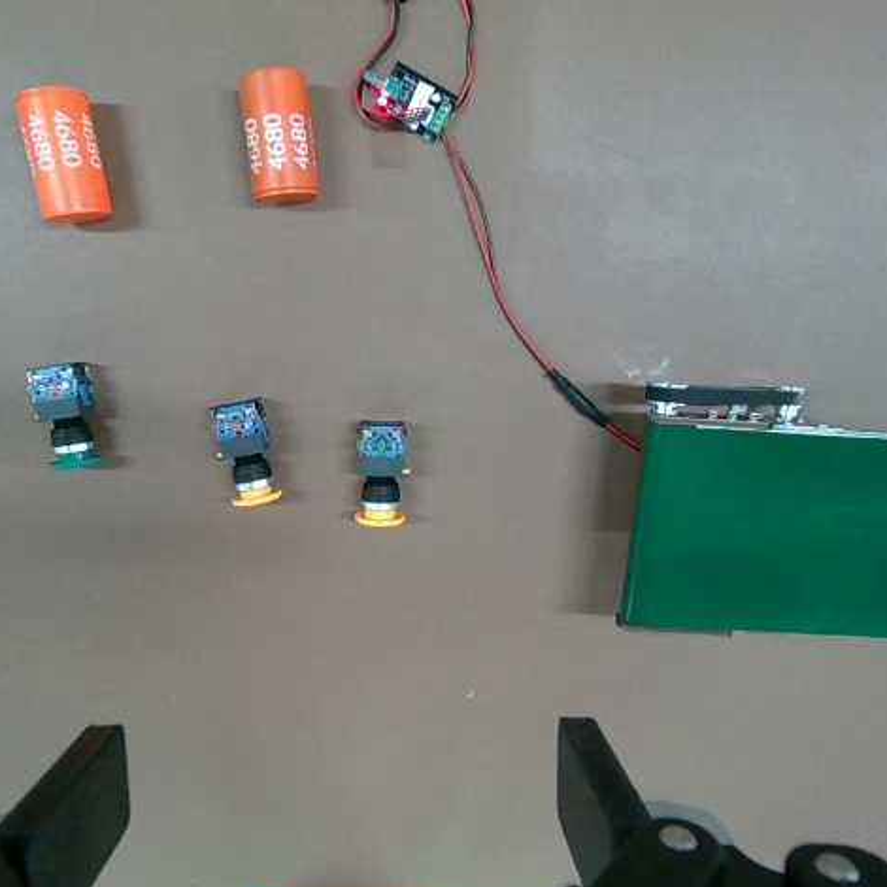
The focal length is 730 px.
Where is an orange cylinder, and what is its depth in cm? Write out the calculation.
Pixel: (53, 114)
Edge pixels: (30, 161), (98, 146)
Size in the image = √((98 - 30)² + (161 - 146)²) = 70 px
Real size ≈ 4.5 cm
Depth = focal length × real size / size in the image = 730 × 4.5 / 70 = 46.9 cm
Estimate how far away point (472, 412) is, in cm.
56.3
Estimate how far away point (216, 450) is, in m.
0.57
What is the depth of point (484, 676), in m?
0.61
